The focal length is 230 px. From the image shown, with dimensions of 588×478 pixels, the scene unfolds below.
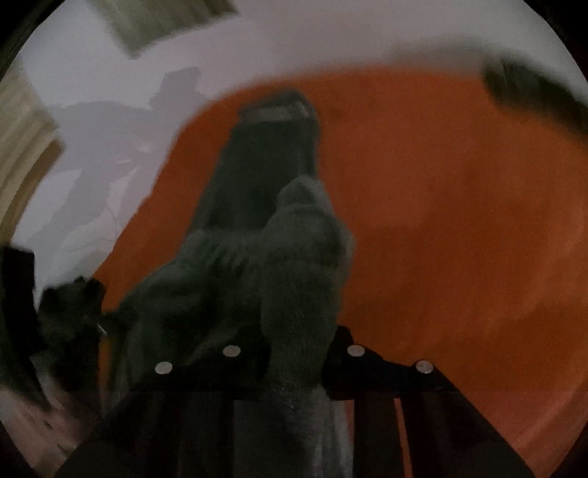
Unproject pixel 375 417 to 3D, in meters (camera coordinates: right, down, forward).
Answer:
(0.025, 0.053, 0.053)

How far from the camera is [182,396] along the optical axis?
0.060 metres

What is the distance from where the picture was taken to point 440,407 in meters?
0.050

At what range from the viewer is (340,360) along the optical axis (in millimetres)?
88

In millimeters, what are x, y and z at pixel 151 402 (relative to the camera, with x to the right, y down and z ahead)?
(-50, 53, 53)

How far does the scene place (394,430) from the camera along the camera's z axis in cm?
4.6

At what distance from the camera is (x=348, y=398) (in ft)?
0.233

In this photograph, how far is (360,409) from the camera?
59mm

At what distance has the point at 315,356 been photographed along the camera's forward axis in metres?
0.091

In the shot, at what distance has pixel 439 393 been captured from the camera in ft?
0.186

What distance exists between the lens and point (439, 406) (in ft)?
0.168
